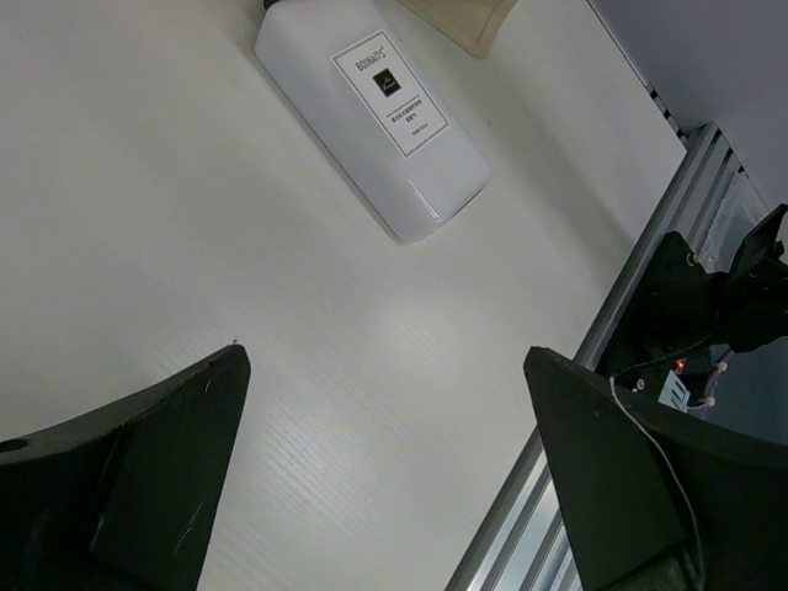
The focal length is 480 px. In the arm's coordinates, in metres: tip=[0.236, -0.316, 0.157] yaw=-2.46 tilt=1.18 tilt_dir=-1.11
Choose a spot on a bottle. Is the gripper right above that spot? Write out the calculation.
Bottle: pixel (333, 54)
Going straight down, the gripper lands at: (267, 389)
Error right in the picture ≈ 0.009 m
Error up in the picture ≈ 0.192 m
Picture right, in the arm's axes = (cos(yaw), sin(yaw)) = (cos(-2.46), sin(-2.46)) = (-0.777, -0.630)
Picture up, in the arm's axes = (-sin(yaw), cos(yaw)) = (0.630, -0.777)
Move = error right * picture right + error up * picture up = 0.009 * (-0.777, -0.630) + 0.192 * (0.630, -0.777) = (0.114, -0.155) m
New position = tip + move = (0.236, -0.316) + (0.114, -0.155) = (0.350, -0.471) m
Length of the move = sqrt(0.114^2 + (-0.155)^2) = 0.192 m
Lined up (within 0.02 m)? 0.192 >= 0.02, so no
